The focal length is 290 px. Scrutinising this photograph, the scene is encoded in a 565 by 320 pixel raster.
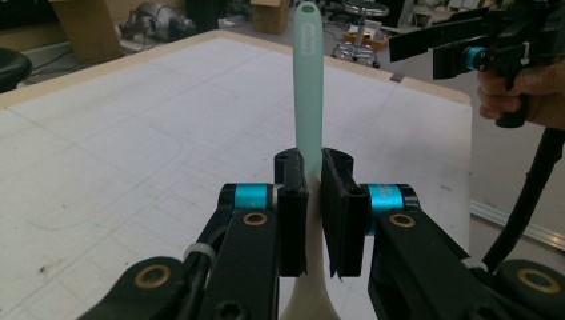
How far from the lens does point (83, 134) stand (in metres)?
0.316

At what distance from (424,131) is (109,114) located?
39.9 cm

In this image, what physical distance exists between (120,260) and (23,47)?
2.775 m

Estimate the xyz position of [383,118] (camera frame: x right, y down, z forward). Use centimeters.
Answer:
(13.8, -5.8, 39.8)

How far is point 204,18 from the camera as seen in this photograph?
2944 millimetres

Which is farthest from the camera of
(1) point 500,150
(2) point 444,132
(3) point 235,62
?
(1) point 500,150

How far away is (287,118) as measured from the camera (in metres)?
0.377

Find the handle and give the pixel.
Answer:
(308, 80)

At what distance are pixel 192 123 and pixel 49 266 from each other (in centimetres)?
19.9

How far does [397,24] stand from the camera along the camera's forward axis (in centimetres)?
316.0

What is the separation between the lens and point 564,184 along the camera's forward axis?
4.608 feet

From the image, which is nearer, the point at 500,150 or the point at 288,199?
the point at 288,199

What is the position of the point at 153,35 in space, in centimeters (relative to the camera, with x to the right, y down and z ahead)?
(-104.8, -101.3, 233.7)

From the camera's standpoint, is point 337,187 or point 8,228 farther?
point 8,228

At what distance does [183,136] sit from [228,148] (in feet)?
0.183

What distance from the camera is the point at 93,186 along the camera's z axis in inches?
10.16

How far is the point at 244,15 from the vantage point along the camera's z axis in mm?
3334

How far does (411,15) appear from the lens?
3357mm
